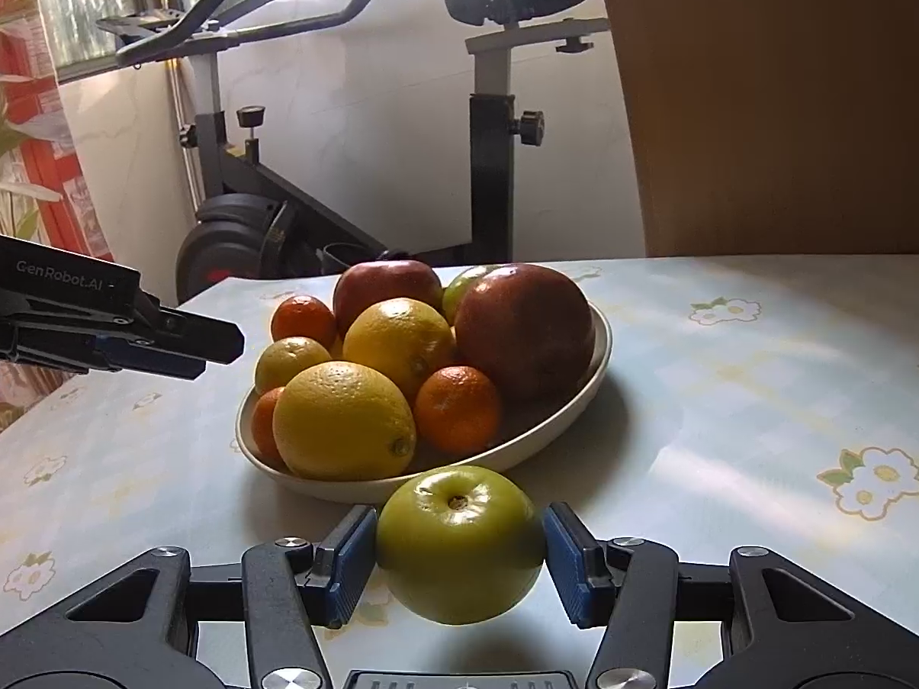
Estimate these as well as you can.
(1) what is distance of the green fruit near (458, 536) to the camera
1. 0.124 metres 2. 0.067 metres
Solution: 1
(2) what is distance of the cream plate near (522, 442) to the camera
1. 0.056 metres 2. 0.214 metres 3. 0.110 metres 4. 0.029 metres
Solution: 2
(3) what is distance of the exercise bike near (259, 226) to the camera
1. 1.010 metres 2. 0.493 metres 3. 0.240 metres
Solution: 1
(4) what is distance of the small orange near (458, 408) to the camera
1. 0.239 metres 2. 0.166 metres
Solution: 1
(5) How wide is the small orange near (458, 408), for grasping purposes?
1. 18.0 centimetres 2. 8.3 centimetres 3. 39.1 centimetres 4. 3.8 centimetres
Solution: 4
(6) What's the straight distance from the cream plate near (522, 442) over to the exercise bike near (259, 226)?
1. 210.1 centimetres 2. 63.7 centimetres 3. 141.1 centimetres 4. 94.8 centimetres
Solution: 4
